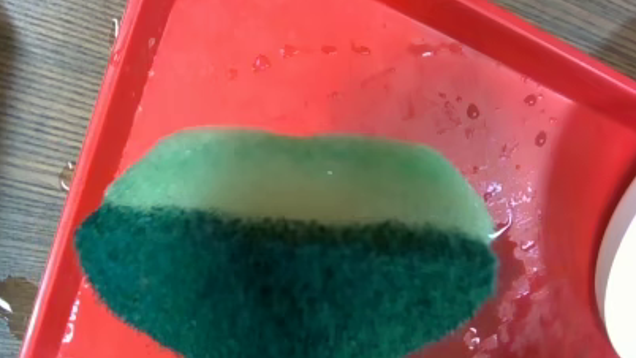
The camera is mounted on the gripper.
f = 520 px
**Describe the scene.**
A two-tone green sponge, pale on one side and dark on the other, is seen over a wet red tray. The tray rests on a wood-grain surface with a few drops of liquid on it. Part of a white, curved object shows at the right edge.

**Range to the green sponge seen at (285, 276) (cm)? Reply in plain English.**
Somewhere near 6.6 centimetres.

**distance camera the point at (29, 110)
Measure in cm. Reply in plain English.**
17.8 centimetres.

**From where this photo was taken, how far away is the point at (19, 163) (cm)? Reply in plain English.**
The camera is 18.2 centimetres from the point at (19, 163).

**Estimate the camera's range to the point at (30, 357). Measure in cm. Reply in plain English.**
It's 19.1 centimetres away.

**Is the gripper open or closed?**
No gripper fingers are clearly visible, so I can't tell whether it is open or closed.

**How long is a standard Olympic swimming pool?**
A standard Olympic swimming pool is 50 metres long.

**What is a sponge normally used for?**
Scrubbing and wiping things clean

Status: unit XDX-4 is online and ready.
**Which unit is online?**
The unit that is online is XDX-4.

